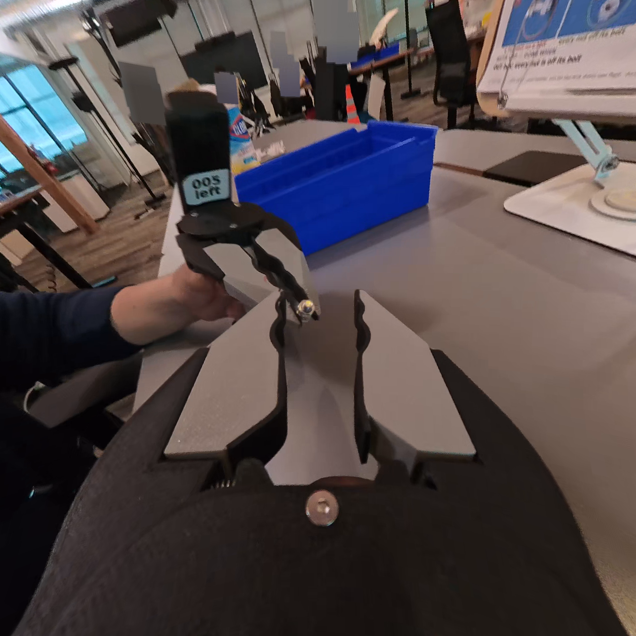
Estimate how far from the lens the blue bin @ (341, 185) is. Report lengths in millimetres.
369
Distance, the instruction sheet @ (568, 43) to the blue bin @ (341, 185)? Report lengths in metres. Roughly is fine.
0.24
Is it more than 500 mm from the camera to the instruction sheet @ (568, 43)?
no
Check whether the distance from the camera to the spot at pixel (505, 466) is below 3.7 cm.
no
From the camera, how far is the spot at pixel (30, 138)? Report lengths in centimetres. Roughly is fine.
488
